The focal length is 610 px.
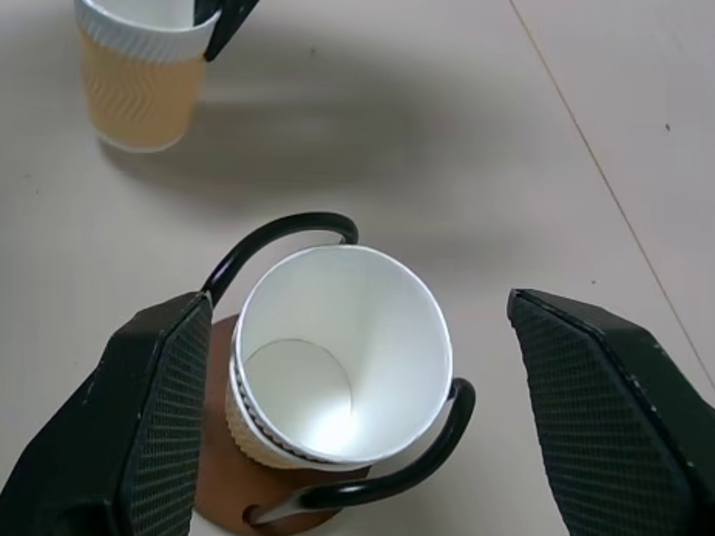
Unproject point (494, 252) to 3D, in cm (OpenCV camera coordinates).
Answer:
(8.2, -1.0, 38.0)

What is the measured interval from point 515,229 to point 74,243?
0.854 ft

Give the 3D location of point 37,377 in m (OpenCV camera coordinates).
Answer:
(-0.146, 0.051, 0.267)

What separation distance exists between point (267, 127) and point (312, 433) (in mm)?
182

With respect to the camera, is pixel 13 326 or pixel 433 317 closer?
pixel 433 317

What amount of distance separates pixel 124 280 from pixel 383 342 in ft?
0.45

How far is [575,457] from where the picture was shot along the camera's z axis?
87mm

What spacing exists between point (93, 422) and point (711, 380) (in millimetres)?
416

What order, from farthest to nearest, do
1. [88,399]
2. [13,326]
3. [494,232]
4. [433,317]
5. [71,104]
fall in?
[494,232]
[71,104]
[13,326]
[433,317]
[88,399]

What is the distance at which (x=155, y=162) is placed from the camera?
33.1cm

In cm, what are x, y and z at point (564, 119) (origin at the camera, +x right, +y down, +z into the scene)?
(14.9, -10.8, 45.5)

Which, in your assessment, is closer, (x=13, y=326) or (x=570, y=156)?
(x=13, y=326)

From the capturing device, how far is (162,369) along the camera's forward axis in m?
0.07

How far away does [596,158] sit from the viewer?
1.470ft

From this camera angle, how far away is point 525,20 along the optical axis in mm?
491

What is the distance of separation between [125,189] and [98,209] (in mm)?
19

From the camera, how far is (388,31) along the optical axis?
43.2cm

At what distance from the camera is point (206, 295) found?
0.326 feet

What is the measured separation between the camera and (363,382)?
281 millimetres

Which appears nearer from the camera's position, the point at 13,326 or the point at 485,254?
the point at 13,326

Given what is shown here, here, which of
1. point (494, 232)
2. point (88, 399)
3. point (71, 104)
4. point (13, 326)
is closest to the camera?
point (88, 399)

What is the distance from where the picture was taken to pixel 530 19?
1.618 feet

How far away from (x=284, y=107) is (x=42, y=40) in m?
0.15
